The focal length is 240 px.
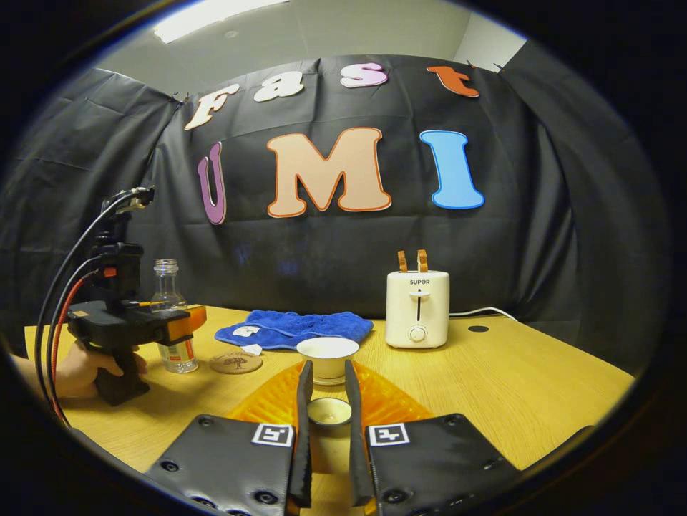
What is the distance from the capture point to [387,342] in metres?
0.448

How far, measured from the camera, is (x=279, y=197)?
2.257 feet

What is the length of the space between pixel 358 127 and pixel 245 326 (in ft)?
2.601

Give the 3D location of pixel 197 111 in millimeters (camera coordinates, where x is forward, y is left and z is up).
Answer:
(800, 778, 927)

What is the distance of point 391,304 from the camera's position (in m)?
0.447

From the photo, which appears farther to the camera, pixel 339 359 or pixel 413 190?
pixel 413 190

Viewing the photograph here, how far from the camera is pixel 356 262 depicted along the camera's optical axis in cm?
68.0

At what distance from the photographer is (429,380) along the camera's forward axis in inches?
11.22

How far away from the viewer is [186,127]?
31.25 inches

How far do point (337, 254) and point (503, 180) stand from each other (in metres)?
0.613

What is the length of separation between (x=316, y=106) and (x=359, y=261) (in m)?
0.700

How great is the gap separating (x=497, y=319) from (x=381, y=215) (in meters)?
0.512

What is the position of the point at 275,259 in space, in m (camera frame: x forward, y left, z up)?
(0.719, 0.223, -0.006)

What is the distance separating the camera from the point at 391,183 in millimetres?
651

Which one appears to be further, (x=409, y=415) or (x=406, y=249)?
(x=406, y=249)

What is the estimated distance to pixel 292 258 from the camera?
710 mm

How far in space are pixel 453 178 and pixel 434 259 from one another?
29.2cm

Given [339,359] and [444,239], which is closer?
[339,359]

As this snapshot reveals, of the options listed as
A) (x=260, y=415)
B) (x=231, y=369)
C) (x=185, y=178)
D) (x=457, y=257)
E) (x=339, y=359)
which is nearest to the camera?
(x=260, y=415)

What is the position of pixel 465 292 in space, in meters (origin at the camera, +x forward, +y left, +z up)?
(0.614, -0.372, -0.116)

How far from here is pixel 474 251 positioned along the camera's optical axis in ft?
1.960

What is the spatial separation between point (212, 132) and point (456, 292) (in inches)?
48.27

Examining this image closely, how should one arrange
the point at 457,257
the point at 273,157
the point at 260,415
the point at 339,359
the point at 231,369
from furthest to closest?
the point at 273,157 → the point at 457,257 → the point at 231,369 → the point at 339,359 → the point at 260,415
